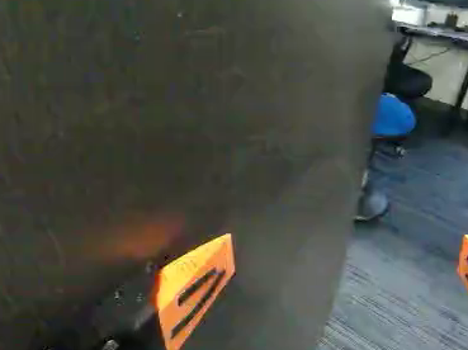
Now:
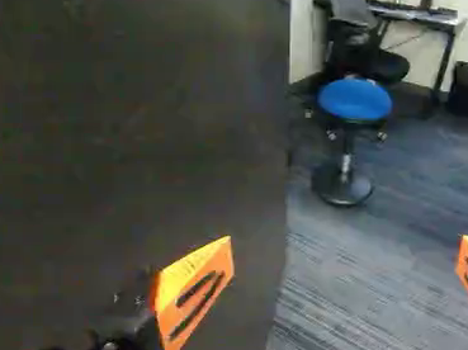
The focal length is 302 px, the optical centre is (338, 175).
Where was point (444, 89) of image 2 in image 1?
[466, 107]
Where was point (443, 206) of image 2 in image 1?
[461, 227]
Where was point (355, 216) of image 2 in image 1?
[370, 233]
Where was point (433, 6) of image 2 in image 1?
[458, 24]
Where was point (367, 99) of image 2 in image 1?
[387, 114]
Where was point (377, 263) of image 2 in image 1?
[390, 283]
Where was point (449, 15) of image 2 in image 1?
out of view
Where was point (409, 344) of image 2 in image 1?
out of view
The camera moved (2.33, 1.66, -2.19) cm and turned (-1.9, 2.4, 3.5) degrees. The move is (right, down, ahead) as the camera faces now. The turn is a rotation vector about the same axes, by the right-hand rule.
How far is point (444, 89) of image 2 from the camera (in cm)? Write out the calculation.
Match in image 1: (466, 107)
Lens distortion: small
Without the rotation = (466, 107) rotated by (1.9, -2.4, -3.5) degrees = (448, 90)
Shift in x = 448 - 444 = 4 px, too small to triangulate
Estimated depth ≈ 290.7 cm
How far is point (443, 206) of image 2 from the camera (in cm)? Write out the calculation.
Match in image 1: (461, 227)
Lens distortion: small
Without the rotation = (461, 227) rotated by (1.9, -2.4, -3.5) degrees = (449, 209)
Shift in x = 449 - 443 = 6 px, too small to triangulate
Estimated depth ≈ 163.0 cm
